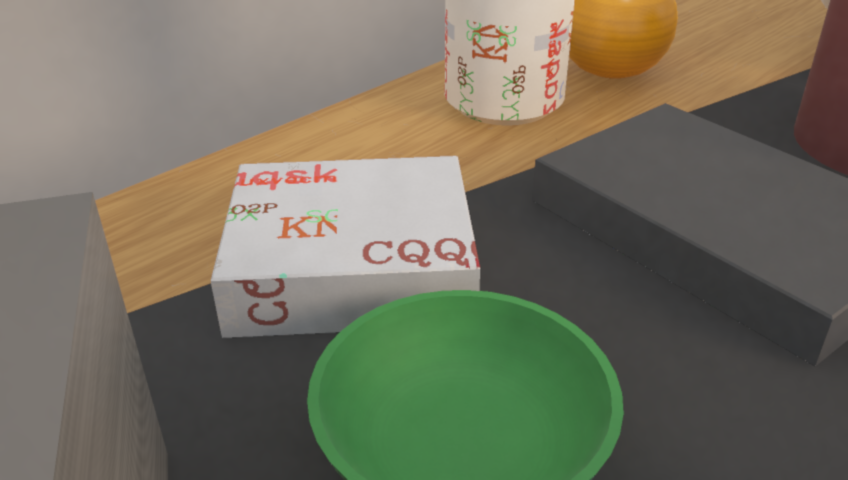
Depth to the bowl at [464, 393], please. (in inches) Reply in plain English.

The distance from the camera to the bowl at [464, 393] is 9.8 inches.

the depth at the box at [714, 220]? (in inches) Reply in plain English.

The box at [714, 220] lies at roughly 11.7 inches from the camera.

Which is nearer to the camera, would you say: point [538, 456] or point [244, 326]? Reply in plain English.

Comparing point [538, 456] with point [244, 326], the nearer to the camera is point [538, 456].

